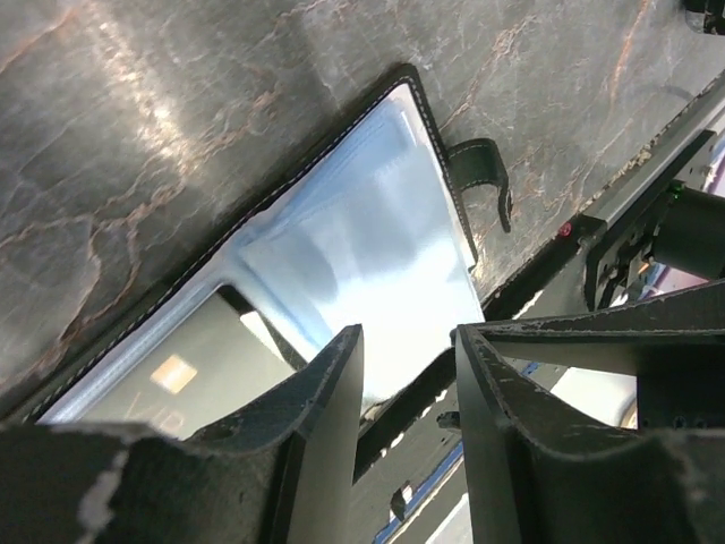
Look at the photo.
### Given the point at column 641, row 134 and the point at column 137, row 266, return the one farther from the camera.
point at column 641, row 134

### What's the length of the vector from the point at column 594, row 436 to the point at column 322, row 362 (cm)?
6.2

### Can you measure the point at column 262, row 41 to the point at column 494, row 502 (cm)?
11.8

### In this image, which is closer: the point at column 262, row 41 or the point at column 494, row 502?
point at column 494, row 502

